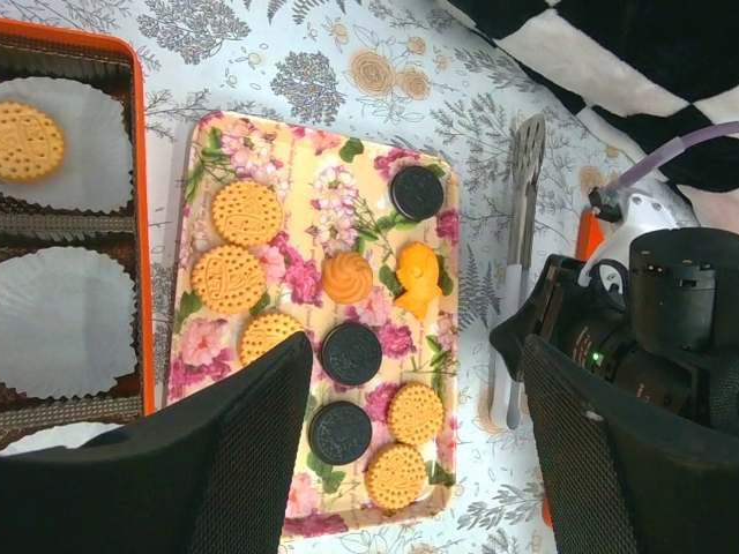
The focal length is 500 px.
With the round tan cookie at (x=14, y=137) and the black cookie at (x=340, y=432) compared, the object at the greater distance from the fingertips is the round tan cookie.
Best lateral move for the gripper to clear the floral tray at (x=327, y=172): right.
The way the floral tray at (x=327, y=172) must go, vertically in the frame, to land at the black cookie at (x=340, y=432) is down.
